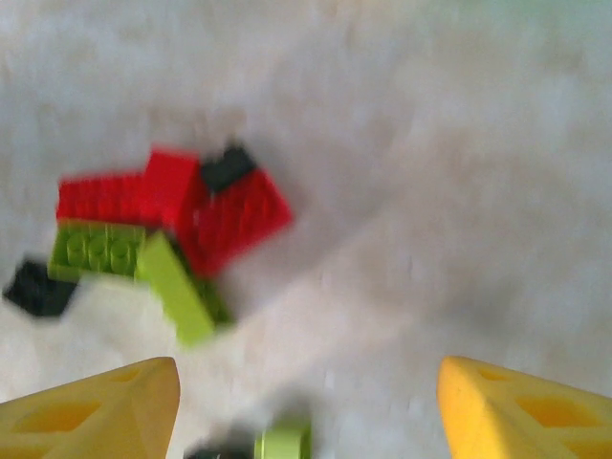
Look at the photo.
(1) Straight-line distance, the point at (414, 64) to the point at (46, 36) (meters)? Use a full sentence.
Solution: Taking depth into account, the point at (414, 64) and the point at (46, 36) are 0.292m apart.
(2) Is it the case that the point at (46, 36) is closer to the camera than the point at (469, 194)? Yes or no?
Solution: no
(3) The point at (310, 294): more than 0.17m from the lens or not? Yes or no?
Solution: yes
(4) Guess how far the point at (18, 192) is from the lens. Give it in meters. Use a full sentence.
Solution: The point at (18, 192) appears at a camera distance of 0.277m.
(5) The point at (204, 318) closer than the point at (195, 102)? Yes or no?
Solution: yes
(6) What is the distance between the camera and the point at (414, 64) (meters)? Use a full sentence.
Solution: The point at (414, 64) appears at a camera distance of 0.237m.
